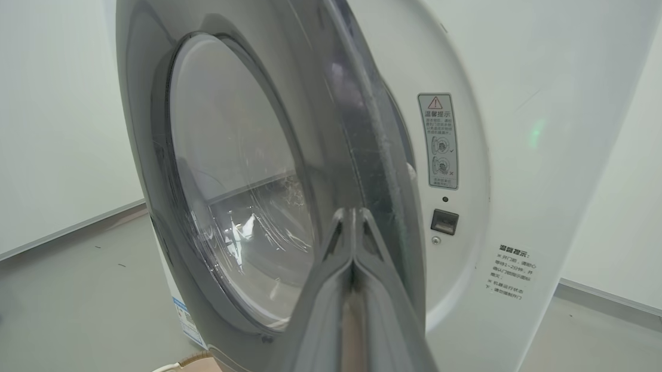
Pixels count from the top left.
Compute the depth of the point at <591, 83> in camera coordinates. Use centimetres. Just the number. 15.5
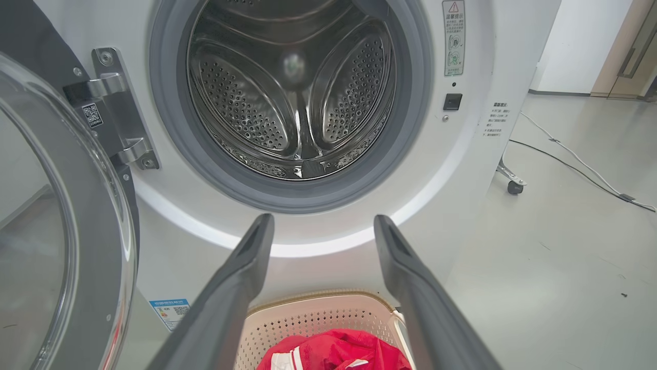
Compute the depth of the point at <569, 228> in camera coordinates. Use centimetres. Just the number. 81.4
